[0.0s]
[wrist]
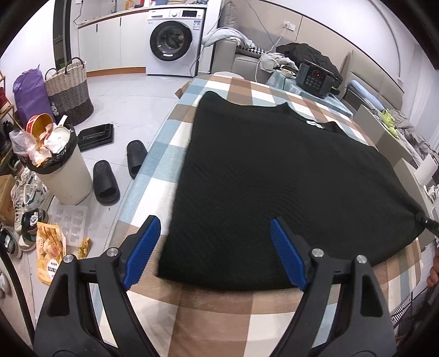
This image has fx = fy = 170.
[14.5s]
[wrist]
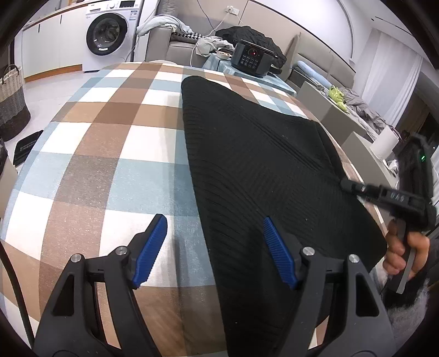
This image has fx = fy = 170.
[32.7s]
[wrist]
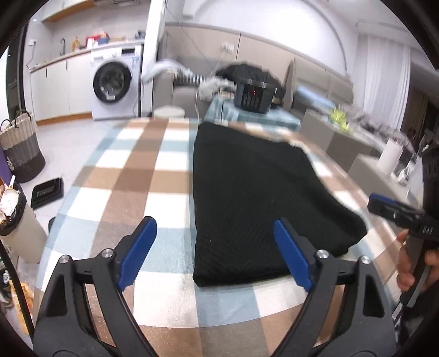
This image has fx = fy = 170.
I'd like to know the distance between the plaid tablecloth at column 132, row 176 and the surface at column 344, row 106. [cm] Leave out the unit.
305.5
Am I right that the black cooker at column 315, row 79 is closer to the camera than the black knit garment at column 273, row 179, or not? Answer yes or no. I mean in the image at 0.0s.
No.
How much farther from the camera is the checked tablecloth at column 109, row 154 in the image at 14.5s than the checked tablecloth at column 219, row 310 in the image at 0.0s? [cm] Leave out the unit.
5.3
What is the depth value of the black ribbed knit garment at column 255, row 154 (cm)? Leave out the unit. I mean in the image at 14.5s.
22.1
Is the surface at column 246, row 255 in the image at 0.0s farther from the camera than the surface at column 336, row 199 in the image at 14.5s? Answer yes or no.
No.
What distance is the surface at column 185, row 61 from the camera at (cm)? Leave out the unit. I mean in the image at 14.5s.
141.0
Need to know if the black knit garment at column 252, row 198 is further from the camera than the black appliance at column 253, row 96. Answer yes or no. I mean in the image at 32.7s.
No.
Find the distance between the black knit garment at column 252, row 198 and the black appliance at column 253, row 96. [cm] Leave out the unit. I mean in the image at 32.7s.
105.0
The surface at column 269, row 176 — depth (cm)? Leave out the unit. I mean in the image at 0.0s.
24.9
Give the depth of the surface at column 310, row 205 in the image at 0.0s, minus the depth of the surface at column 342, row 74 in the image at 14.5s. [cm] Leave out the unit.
-208.5
